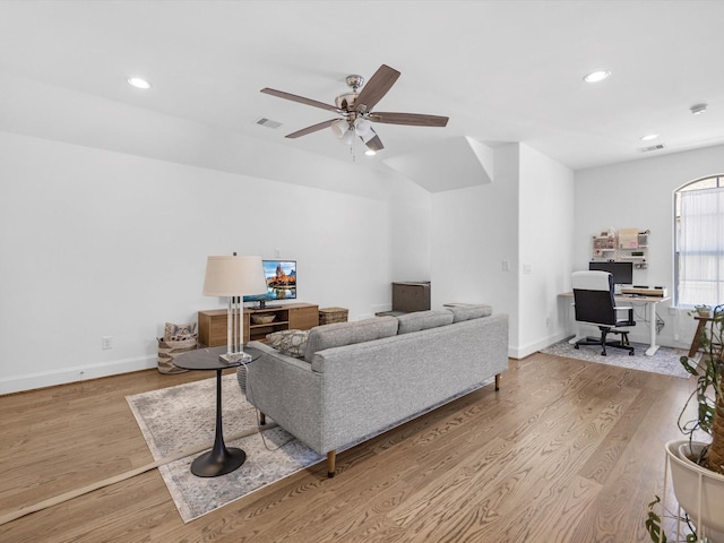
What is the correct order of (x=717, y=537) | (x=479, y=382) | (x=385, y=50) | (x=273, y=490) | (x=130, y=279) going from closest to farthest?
(x=717, y=537) < (x=273, y=490) < (x=385, y=50) < (x=479, y=382) < (x=130, y=279)

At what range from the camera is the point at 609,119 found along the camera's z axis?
3760 mm

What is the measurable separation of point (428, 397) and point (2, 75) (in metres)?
4.11

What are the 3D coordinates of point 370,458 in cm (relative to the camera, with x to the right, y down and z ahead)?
(5, 119, 230)

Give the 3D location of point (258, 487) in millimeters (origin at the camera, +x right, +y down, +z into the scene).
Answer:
(-575, 1198, 2016)

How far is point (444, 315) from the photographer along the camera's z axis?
9.59 ft

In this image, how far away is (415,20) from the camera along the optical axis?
2195mm

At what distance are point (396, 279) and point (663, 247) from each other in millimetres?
4256

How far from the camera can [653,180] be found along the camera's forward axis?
17.0 ft

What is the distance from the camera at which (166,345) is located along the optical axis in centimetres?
403

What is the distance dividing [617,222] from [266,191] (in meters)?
5.26

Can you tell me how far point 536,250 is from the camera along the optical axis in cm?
488

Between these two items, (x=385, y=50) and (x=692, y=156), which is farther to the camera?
(x=692, y=156)

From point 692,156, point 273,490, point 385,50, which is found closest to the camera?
point 273,490

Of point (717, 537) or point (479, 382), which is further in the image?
point (479, 382)

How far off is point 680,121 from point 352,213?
14.6 feet

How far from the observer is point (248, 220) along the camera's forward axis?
5.10 m

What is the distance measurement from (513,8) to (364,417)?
256 centimetres

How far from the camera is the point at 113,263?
398 centimetres

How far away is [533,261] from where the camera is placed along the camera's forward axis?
4.80 metres

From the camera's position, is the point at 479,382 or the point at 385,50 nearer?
the point at 385,50

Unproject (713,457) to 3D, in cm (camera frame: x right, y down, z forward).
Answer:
(110, 58, 114)

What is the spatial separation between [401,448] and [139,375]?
123 inches
